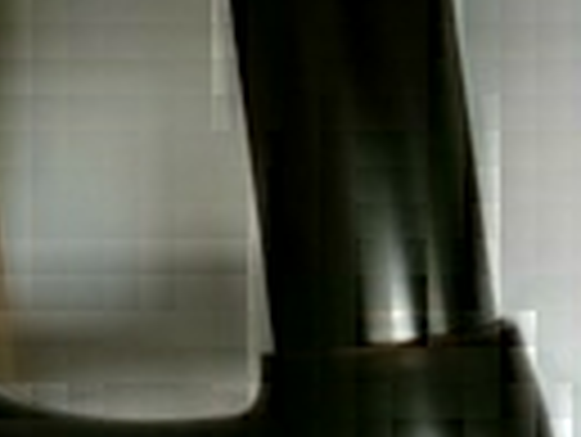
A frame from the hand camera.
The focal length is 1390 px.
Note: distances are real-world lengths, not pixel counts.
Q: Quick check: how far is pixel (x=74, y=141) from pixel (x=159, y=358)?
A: 3.6 centimetres
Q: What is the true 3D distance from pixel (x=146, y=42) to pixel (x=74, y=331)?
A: 4.6 centimetres
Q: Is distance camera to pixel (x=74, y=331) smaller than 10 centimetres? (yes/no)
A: no
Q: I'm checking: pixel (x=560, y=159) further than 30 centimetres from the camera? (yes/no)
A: no
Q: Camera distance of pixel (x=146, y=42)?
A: 21.7 centimetres
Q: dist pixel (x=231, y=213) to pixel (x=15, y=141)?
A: 3.6 centimetres
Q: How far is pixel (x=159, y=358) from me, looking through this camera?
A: 21.8 centimetres
